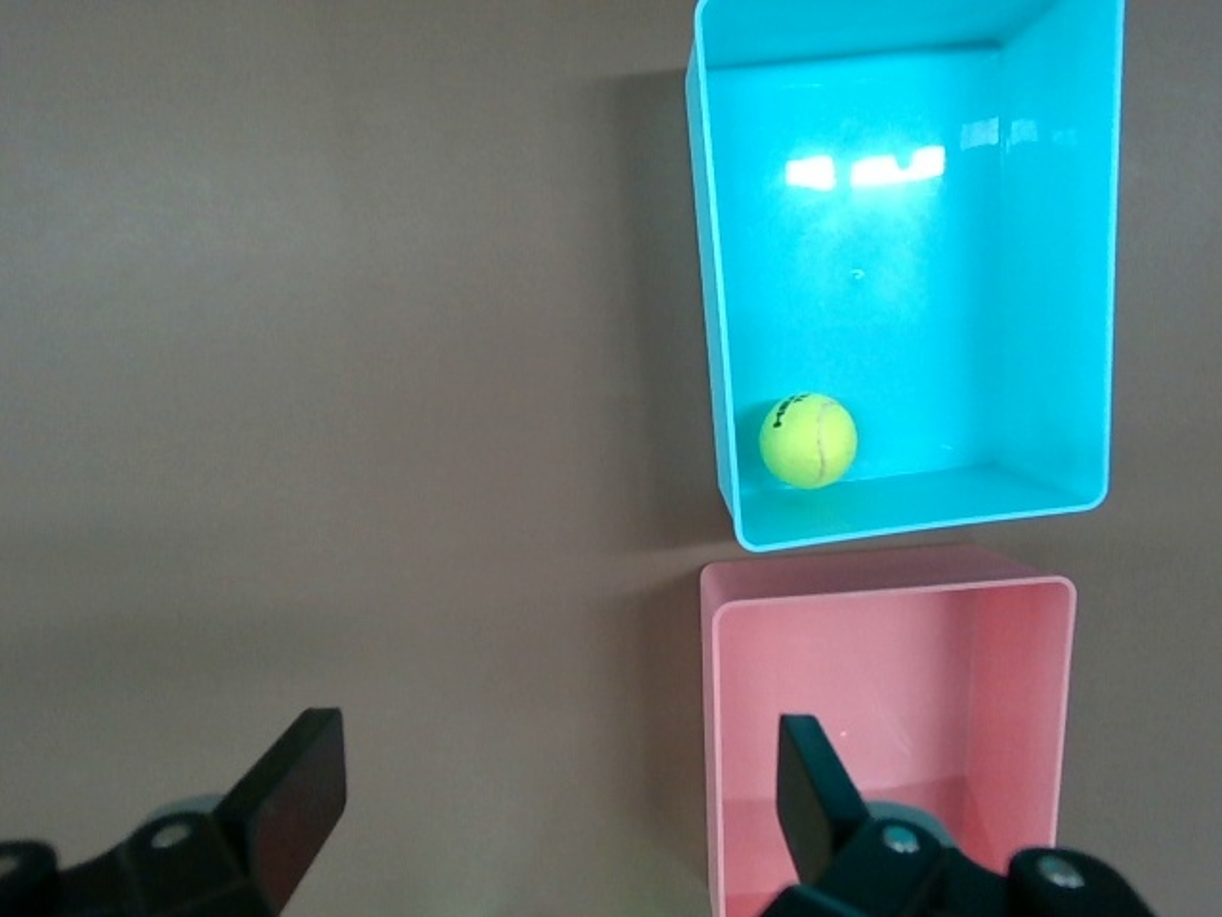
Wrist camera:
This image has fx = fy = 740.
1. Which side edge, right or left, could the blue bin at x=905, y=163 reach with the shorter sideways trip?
right
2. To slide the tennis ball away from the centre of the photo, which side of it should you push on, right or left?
left
